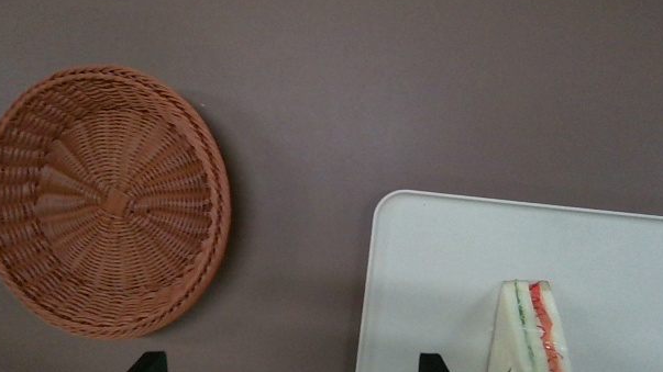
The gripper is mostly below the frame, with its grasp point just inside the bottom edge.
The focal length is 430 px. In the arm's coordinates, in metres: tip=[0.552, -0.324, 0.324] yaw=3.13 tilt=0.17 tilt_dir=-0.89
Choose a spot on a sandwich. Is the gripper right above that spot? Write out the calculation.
Sandwich: pixel (531, 352)
Going straight down, the gripper lands at: (348, 258)
Offset right in the image: about 0.179 m
Offset up in the image: about -0.084 m
Image right, in the arm's axes = (cos(yaw), sin(yaw)) = (cos(3.13), sin(3.13)) = (-1.000, 0.012)
Image up, in the arm's axes = (-sin(yaw), cos(yaw)) = (-0.012, -1.000)
Move = offset right * image right + offset up * image up = 0.179 * (-1.000, 0.012) + (-0.084) * (-0.012, -1.000) = (-0.178, 0.086) m
Goal = tip + move = (0.552, -0.324) + (-0.178, 0.086) = (0.374, -0.238) m
Length of the move = sqrt((-0.178)^2 + 0.086^2) = 0.198 m
Lined up (within 0.02 m)? 0.198 >= 0.02, so no
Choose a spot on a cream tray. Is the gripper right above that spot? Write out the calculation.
Cream tray: pixel (445, 283)
Going straight down, the gripper lands at: (348, 258)
Offset right in the image: about 0.107 m
Offset up in the image: about -0.028 m
Image right, in the arm's axes = (cos(yaw), sin(yaw)) = (cos(3.13), sin(3.13)) = (-1.000, 0.012)
Image up, in the arm's axes = (-sin(yaw), cos(yaw)) = (-0.012, -1.000)
Move = offset right * image right + offset up * image up = 0.107 * (-1.000, 0.012) + (-0.028) * (-0.012, -1.000) = (-0.107, 0.029) m
Goal = tip + move = (0.552, -0.324) + (-0.107, 0.029) = (0.445, -0.295) m
Length of the move = sqrt((-0.107)^2 + 0.029^2) = 0.111 m
Lined up (within 0.02 m)? 0.111 >= 0.02, so no
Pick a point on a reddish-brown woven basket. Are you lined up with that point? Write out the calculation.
Reddish-brown woven basket: pixel (105, 200)
Going straight down, the gripper lands at: (348, 258)
Offset right in the image: about -0.280 m
Offset up in the image: about 0.070 m
Image right, in the arm's axes = (cos(yaw), sin(yaw)) = (cos(3.13), sin(3.13)) = (-1.000, 0.012)
Image up, in the arm's axes = (-sin(yaw), cos(yaw)) = (-0.012, -1.000)
Move = offset right * image right + offset up * image up = -0.280 * (-1.000, 0.012) + 0.070 * (-0.012, -1.000) = (0.279, -0.073) m
Goal = tip + move = (0.552, -0.324) + (0.279, -0.073) = (0.831, -0.397) m
Length of the move = sqrt(0.279^2 + (-0.073)^2) = 0.288 m
Lined up (within 0.02 m)? 0.288 >= 0.02, so no
